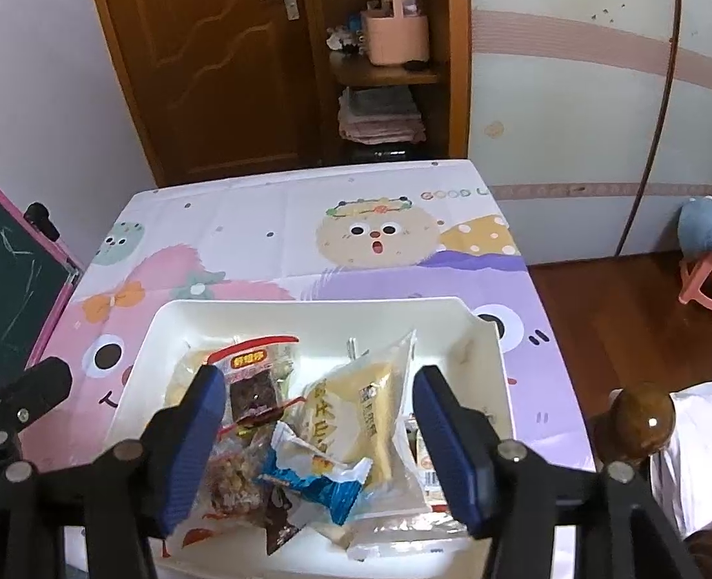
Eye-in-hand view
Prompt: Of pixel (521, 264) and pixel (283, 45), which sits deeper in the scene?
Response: The more distant is pixel (283, 45).

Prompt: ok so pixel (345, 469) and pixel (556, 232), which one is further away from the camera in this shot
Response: Pixel (556, 232) sits farther back.

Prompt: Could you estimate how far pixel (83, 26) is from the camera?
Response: It's roughly 0.982 meters from the lens.

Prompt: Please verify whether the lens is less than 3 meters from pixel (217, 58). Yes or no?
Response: yes

